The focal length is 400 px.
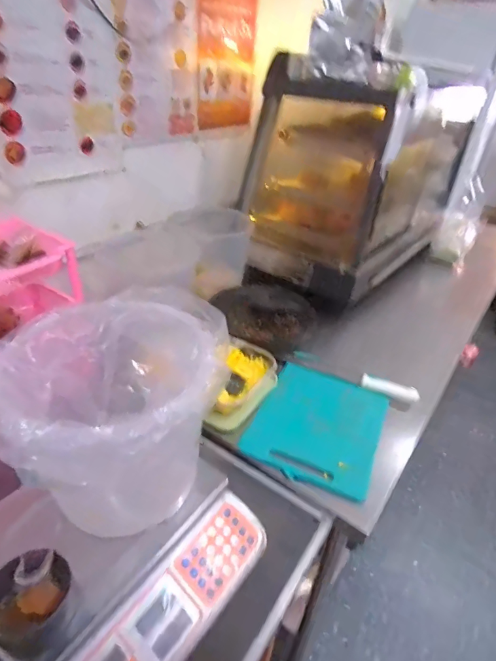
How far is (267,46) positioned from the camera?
48.92 inches

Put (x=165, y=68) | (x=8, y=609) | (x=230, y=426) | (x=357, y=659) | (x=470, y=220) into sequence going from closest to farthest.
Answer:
1. (x=8, y=609)
2. (x=230, y=426)
3. (x=165, y=68)
4. (x=357, y=659)
5. (x=470, y=220)

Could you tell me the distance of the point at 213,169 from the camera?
4.198 ft

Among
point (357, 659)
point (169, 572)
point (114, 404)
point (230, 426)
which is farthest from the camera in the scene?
point (357, 659)

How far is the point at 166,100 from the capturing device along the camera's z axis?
106.1 centimetres

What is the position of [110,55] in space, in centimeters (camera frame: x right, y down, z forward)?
(-29.6, -59.0, 86.3)

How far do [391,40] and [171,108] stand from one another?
1269 millimetres

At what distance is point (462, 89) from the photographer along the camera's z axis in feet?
4.928

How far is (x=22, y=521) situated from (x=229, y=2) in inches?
50.38

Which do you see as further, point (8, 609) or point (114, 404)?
point (114, 404)

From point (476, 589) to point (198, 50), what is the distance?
6.079ft

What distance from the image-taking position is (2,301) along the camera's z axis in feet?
2.649

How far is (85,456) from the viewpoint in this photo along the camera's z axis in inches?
15.51

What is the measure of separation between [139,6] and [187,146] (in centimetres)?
34.4

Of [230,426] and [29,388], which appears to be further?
[230,426]

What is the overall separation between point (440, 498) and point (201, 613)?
1440mm

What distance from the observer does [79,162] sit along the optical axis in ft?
2.935

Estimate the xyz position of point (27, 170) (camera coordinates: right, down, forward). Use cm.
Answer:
(-44.6, -32.4, 81.3)

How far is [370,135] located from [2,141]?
0.898m

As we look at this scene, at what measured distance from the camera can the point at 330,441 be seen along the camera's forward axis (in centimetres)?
79.9

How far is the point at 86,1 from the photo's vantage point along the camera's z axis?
31.18 inches

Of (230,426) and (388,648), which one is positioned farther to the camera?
(388,648)

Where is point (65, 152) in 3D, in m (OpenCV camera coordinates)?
(-0.395, -0.384, 0.868)
